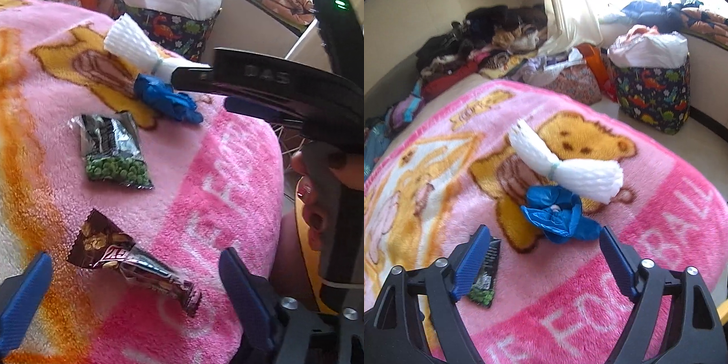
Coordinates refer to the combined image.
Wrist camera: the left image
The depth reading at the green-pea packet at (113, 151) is seven inches.
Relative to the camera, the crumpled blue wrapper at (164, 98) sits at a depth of nine inches.
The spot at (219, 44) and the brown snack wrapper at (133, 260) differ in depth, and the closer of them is the brown snack wrapper at (133, 260).
